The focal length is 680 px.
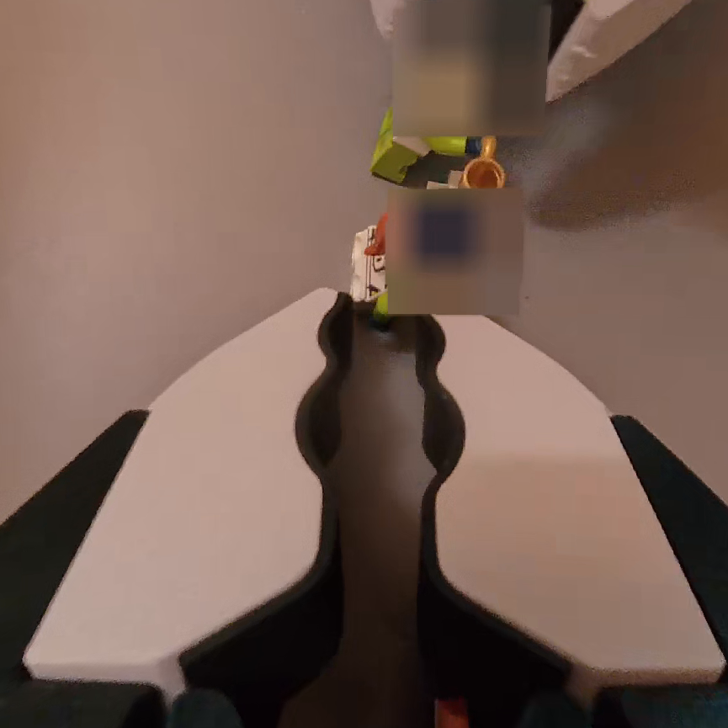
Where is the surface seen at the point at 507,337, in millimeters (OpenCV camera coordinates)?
(24, -4, 111)

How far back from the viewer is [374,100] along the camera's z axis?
159mm

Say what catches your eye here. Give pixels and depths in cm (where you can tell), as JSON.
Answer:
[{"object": "pale grey table", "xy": [106, 65], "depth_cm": 15.0}, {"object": "small golden cup", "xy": [484, 172]}]

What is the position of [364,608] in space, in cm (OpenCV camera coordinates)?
(0.1, 5.3, 14.9)

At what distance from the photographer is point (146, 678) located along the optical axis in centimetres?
6.3

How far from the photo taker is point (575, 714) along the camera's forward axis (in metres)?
0.06

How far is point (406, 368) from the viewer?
0.15 meters

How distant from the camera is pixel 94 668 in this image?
6.4cm

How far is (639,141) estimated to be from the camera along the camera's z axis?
0.17 metres

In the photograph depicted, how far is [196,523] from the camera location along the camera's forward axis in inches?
3.08

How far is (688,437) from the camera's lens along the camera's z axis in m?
0.16
